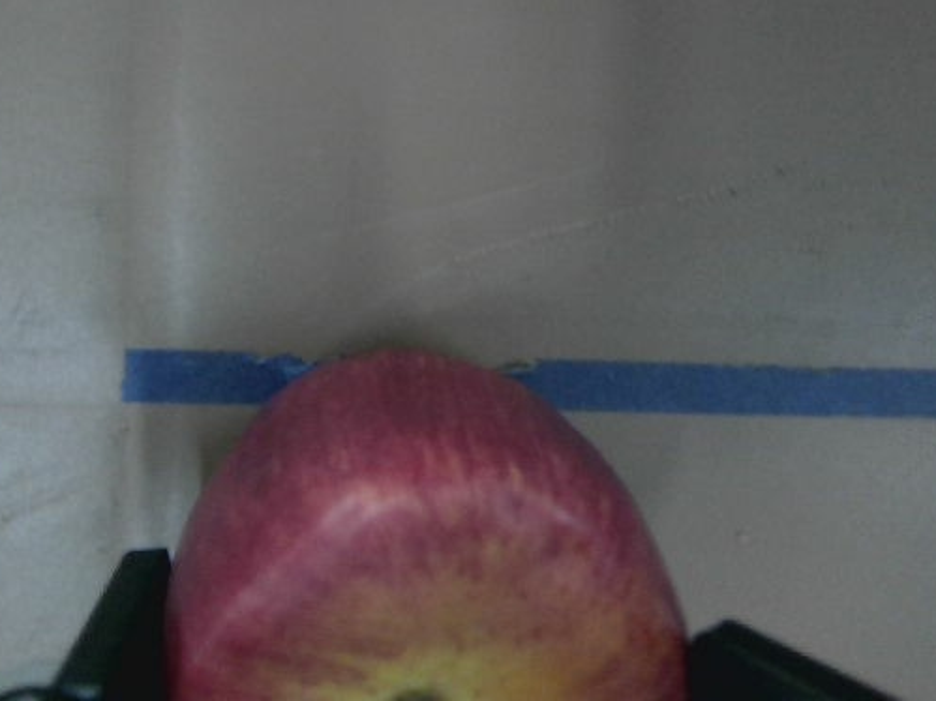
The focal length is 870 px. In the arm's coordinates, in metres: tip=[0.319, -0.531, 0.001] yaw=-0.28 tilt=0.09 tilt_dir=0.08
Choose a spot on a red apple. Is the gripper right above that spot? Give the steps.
Red apple: at (409, 533)
Where the gripper would land: (424, 548)
Gap right in the image ~ -0.009 m
Gap up in the image ~ 0.024 m
Image right, in the arm's axes = (cos(yaw), sin(yaw)) = (cos(-0.28), sin(-0.28)) = (0.961, -0.276)
Image up, in the arm's axes = (-sin(yaw), cos(yaw)) = (0.276, 0.961)
Move = gap right * image right + gap up * image up = -0.009 * (0.961, -0.276) + 0.024 * (0.276, 0.961) = (-0.002, 0.026) m
Target = tip + move = (0.319, -0.531) + (-0.002, 0.026) = (0.317, -0.505) m
Distance to move = sqrt((-0.002)**2 + 0.026**2) = 0.026 m
Lined up (within 0.02 m)? 0.026 >= 0.02, so no
